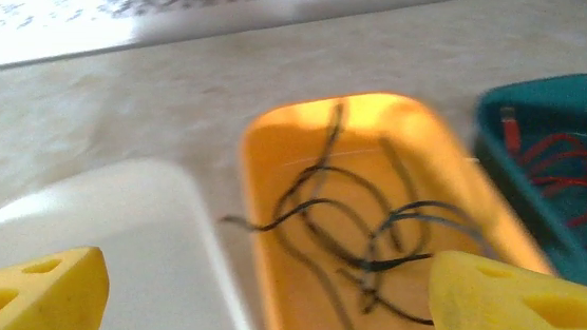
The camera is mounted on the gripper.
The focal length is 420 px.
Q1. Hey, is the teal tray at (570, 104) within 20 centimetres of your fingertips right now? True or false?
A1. false

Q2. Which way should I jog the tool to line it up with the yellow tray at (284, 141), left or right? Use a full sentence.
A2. In the photo, the yellow tray at (284, 141) is found to the right of the gripper.

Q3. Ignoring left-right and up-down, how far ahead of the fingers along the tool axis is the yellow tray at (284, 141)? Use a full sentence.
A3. The gripper's remaining advance to be level with the yellow tray at (284, 141) is 24.7 centimetres.

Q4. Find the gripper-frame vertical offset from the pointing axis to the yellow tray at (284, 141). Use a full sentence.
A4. In the gripper frame, the vertical correction needed to align with the yellow tray at (284, 141) is 10.4 centimetres down.

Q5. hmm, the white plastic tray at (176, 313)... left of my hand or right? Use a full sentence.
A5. To bring the tool in line with the white plastic tray at (176, 313), nudge it left.

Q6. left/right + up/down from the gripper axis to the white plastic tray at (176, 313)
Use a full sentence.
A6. The alignment correction needed for the white plastic tray at (176, 313) in the tool frame is 6.3 centimetres to the left and 17.7 centimetres down.

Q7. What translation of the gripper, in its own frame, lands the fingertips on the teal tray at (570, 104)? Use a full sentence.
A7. The hand-frame displacement from the fingertips to the teal tray at (570, 104) is 27.4 centimetres to the right, 7.9 centimetres down and 27.3 centimetres forward.

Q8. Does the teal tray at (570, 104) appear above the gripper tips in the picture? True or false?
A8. True.

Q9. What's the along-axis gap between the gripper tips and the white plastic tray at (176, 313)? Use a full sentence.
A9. In the gripper's forward direction, the gap from the tips to the white plastic tray at (176, 313) measures 13.0 centimetres.

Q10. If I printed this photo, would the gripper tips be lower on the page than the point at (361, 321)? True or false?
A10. False.

